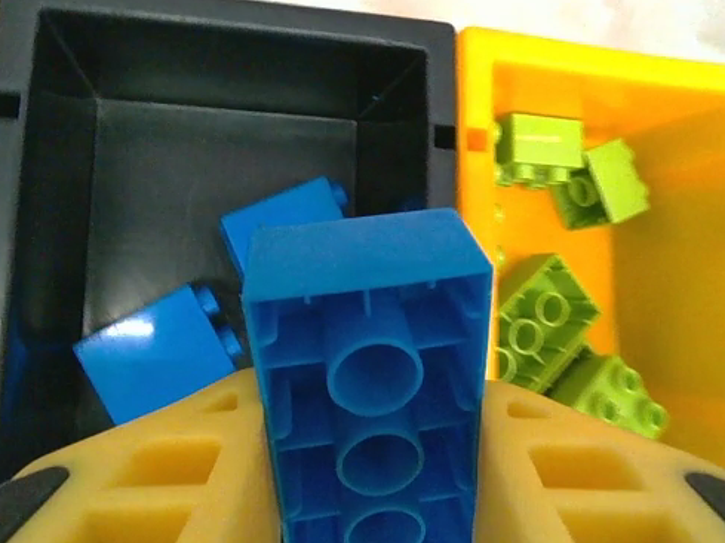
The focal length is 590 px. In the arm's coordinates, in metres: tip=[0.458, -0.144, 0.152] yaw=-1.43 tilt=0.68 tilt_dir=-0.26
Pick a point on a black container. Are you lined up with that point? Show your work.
Black container: pixel (149, 110)
Where the gripper would land if it went straight down: (376, 410)
Gap right in the picture ≈ -0.047 m
Gap up in the picture ≈ 0.086 m
Picture right, in the arm's axes = (cos(yaw), sin(yaw)) = (cos(-1.43), sin(-1.43)) = (0.140, -0.990)
Picture up, in the arm's axes = (-sin(yaw), cos(yaw)) = (0.990, 0.140)
Move = gap right × picture right + gap up × picture up = -0.047 × (0.140, -0.990) + 0.086 × (0.990, 0.140) = (0.079, 0.059) m
New position = tip + move = (0.458, -0.144) + (0.079, 0.059) = (0.537, -0.085) m
Length of the move = √(0.079² + 0.059²) = 0.099 m
Lined up (within 0.02 m)? 0.099 ≥ 0.02, so no
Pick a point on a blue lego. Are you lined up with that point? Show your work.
Blue lego: pixel (366, 310)
Where the gripper would land if it went straight down: (376, 410)
Gap right in the picture ≈ -0.008 m
Gap up in the picture ≈ 0.016 m
Picture right, in the arm's axes = (cos(yaw), sin(yaw)) = (cos(-1.43), sin(-1.43)) = (0.140, -0.990)
Picture up, in the arm's axes = (-sin(yaw), cos(yaw)) = (0.990, 0.140)
Move = gap right × picture right + gap up × picture up = -0.008 × (0.140, -0.990) + 0.016 × (0.990, 0.140) = (0.015, 0.010) m
New position = tip + move = (0.458, -0.144) + (0.015, 0.010) = (0.473, -0.134) m
Length of the move = √(0.015² + 0.010²) = 0.018 m
Lined up (within 0.02 m)? 0.018 < 0.02, so yes
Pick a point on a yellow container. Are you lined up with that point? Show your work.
Yellow container: pixel (685, 281)
Where the gripper would land if it went straight down: (376, 410)
Gap right in the picture ≈ 0.153 m
Gap up in the picture ≈ 0.023 m
Picture right, in the arm's axes = (cos(yaw), sin(yaw)) = (cos(-1.43), sin(-1.43)) = (0.140, -0.990)
Picture up, in the arm's axes = (-sin(yaw), cos(yaw)) = (0.990, 0.140)
Move = gap right × picture right + gap up × picture up = 0.153 × (0.140, -0.990) + 0.023 × (0.990, 0.140) = (0.044, -0.148) m
New position = tip + move = (0.458, -0.144) + (0.044, -0.148) = (0.502, -0.292) m
Length of the move = √(0.044² + (-0.148)²) = 0.154 m
Lined up (within 0.02 m)? 0.154 ≥ 0.02, so no
